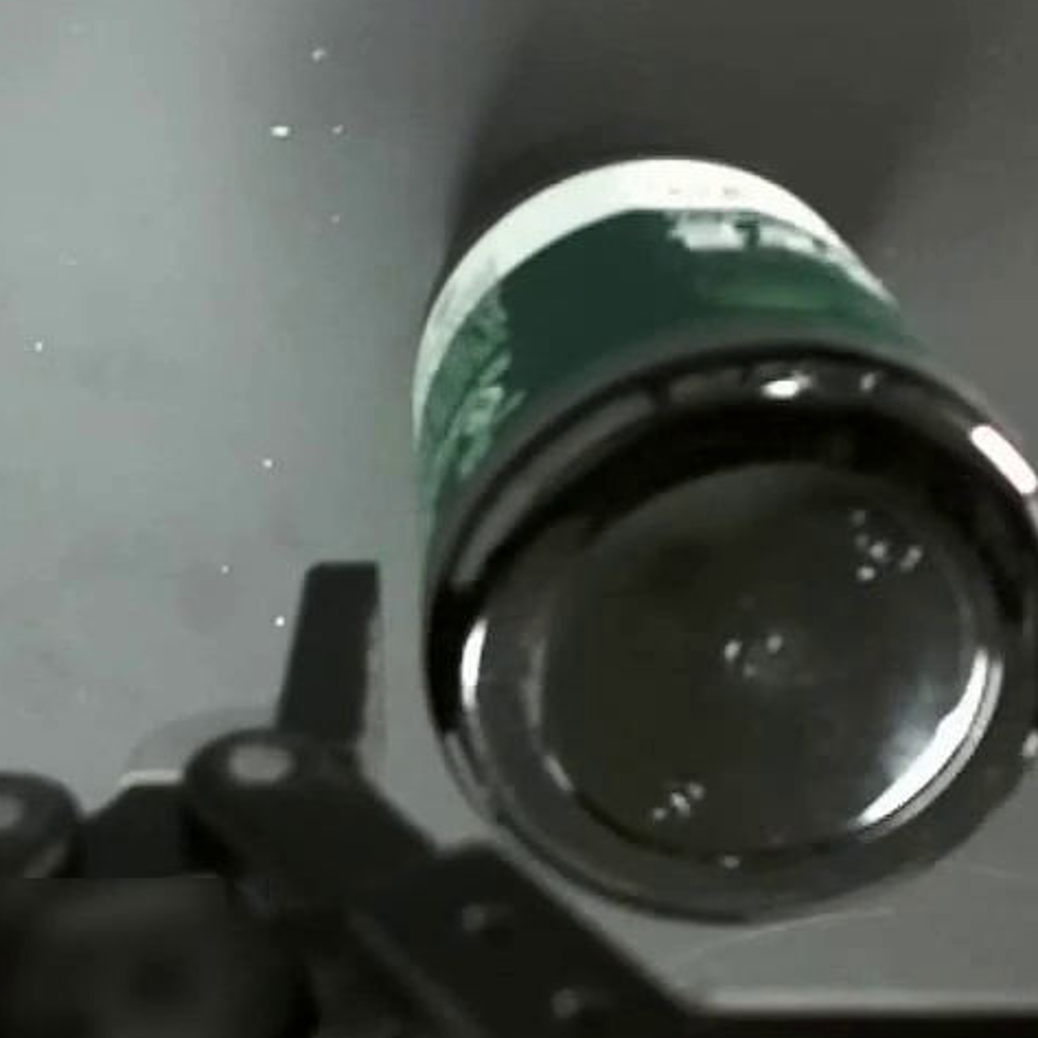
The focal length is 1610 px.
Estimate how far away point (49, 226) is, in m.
0.250
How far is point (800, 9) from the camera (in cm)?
24.3
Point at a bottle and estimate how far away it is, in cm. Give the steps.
Location: (752, 574)
Opposite edges: (449, 762), (928, 361)
Span in the image = √((928 - 449)² + (762 - 361)²) = 625 px
Physical span ≈ 5.9 cm
Distance from the camera = focal length × physical span / span in the image = 1610 × 5.9 / 625 = 15.2 cm
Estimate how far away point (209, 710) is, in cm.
28.7
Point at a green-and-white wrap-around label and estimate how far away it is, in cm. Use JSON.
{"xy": [664, 246], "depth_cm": 17.3}
